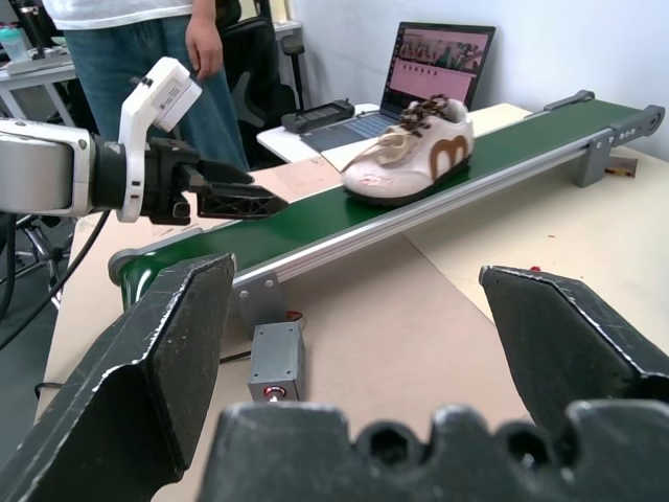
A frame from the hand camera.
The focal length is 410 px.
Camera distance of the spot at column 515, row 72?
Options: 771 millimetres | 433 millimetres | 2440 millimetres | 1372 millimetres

771 millimetres

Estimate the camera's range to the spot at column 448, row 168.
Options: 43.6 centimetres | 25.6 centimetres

43.6 centimetres

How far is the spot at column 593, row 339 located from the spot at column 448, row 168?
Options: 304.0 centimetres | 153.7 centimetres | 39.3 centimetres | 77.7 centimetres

39.3 centimetres

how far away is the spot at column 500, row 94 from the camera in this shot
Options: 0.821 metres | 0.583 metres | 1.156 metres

0.821 metres

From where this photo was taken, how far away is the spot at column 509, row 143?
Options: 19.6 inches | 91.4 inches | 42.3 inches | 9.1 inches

19.6 inches

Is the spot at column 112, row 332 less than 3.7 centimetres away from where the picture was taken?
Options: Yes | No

No

